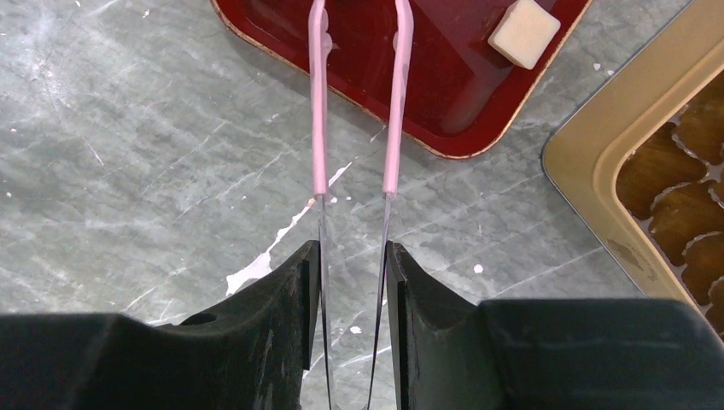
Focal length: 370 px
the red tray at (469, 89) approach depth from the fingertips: 10 centimeters
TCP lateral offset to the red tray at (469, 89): right 6 centimeters
